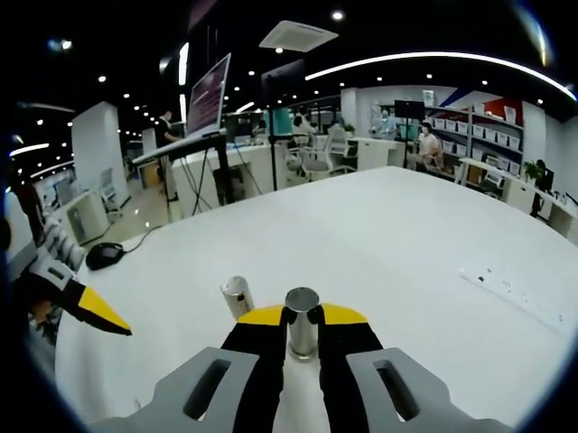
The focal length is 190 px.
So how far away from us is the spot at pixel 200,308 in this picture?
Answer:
Somewhere near 16.8 cm.
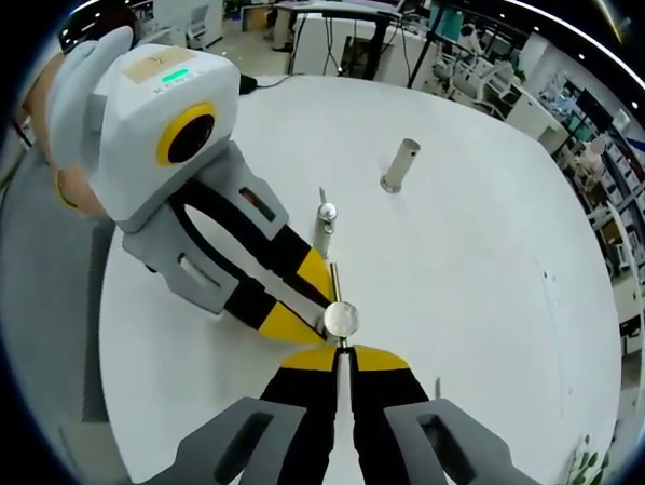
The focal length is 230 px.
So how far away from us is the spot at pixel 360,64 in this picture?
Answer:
Somewhere near 173.8 cm.
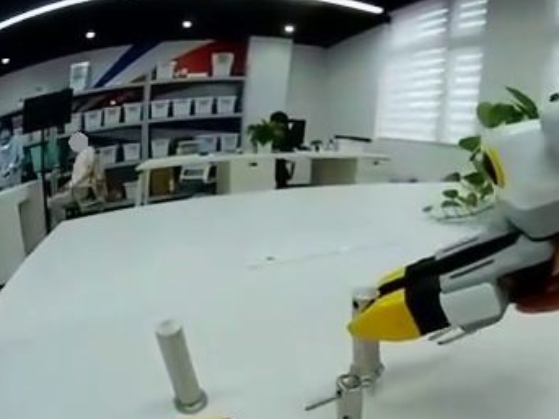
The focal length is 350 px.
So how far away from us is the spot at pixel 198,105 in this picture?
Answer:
Somewhere near 509.2 cm.
